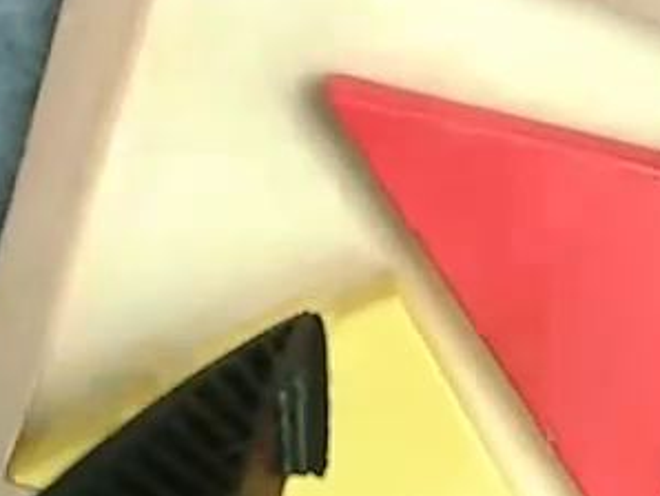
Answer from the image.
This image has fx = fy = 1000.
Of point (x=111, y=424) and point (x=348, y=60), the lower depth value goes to point (x=348, y=60).
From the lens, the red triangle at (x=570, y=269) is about 14.6 cm away.
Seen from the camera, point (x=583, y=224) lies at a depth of 14.3 cm.
